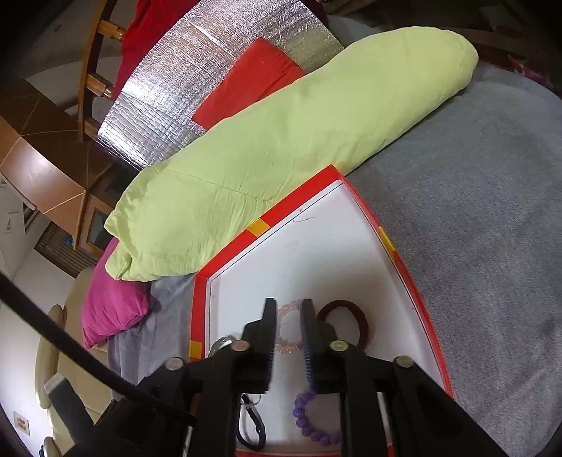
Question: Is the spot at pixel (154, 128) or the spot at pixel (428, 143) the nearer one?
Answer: the spot at pixel (428, 143)

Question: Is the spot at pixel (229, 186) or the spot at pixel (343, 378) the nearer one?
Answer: the spot at pixel (343, 378)

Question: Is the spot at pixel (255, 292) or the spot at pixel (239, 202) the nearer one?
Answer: the spot at pixel (255, 292)

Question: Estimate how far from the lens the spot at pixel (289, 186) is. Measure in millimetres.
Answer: 278 millimeters

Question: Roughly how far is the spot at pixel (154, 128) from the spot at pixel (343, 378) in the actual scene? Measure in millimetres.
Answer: 999 millimeters

